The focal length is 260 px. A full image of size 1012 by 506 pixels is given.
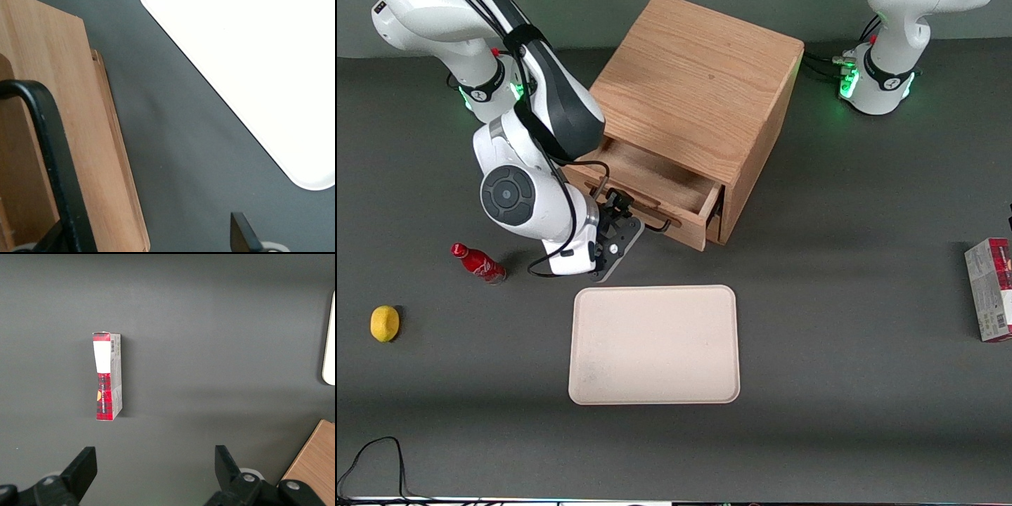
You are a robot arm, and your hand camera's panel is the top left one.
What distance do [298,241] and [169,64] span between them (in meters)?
0.317

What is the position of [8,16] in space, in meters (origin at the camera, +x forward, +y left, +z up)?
(0.169, 0.105, 0.072)

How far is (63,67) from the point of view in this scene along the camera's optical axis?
20.5 centimetres

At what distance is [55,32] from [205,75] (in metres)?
0.214

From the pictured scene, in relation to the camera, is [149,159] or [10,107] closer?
[10,107]

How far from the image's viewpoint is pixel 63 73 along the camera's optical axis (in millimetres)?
204

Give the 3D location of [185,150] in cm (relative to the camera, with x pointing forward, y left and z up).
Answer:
(39.9, -2.7, -3.7)

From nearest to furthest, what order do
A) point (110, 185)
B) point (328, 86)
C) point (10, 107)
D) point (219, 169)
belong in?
point (10, 107), point (110, 185), point (328, 86), point (219, 169)

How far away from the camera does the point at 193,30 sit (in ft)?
1.190

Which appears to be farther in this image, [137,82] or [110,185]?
[137,82]

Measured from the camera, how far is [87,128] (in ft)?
0.699

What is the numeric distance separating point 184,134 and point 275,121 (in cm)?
13.0

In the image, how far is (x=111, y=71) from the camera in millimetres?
417

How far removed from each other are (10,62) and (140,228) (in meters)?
0.341

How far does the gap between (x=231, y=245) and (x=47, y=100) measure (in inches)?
4.67

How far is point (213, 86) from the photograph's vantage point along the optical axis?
14.35 inches

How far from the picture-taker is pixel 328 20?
1.016 feet

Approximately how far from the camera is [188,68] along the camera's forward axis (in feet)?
1.235

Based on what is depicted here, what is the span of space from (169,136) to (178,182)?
7.5 centimetres

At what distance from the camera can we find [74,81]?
21.3cm

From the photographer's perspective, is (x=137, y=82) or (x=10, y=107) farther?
(x=137, y=82)

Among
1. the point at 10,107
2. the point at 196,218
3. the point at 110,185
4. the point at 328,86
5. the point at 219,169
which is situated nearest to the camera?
the point at 10,107

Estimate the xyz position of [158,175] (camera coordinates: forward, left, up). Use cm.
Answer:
(42.1, 1.6, -8.2)
